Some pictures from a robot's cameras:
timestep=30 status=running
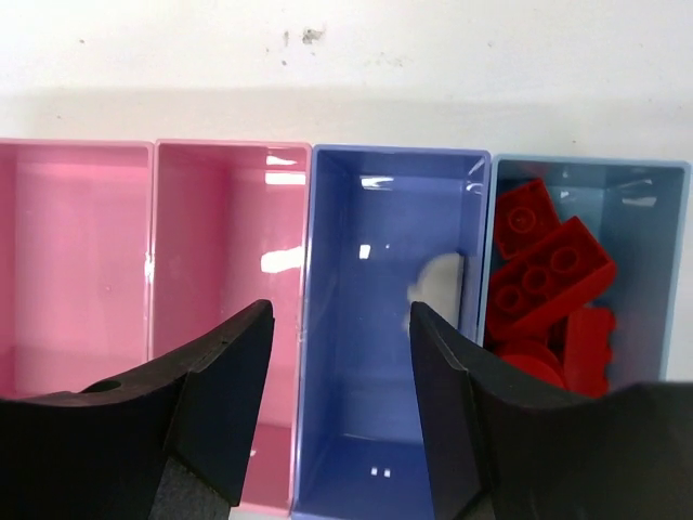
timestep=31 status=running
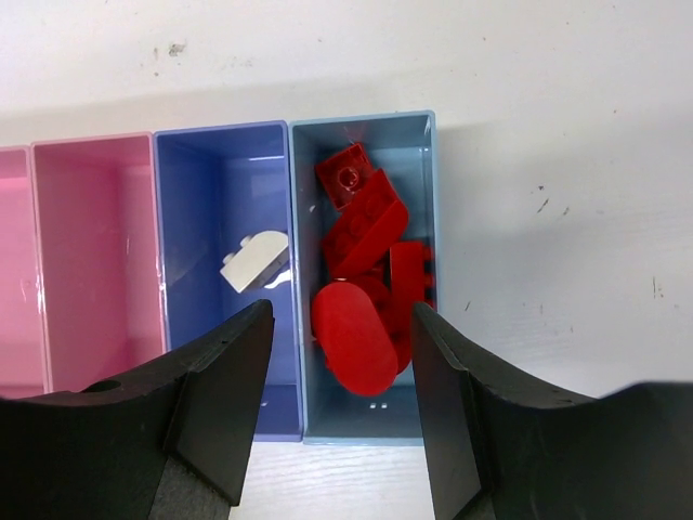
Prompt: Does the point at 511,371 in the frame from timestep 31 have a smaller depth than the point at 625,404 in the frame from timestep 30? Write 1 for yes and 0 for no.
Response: 0

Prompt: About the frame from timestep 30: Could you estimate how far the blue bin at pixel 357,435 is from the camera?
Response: 0.256 meters.

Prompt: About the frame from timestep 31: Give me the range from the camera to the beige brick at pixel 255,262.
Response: 0.258 meters.

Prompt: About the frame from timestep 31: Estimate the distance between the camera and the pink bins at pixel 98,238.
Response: 0.280 meters.

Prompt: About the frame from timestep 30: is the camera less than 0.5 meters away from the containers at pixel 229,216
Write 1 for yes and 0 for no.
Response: 1

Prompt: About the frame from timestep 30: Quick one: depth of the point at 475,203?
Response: 0.191 meters.

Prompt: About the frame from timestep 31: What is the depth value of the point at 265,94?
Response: 0.290 meters.

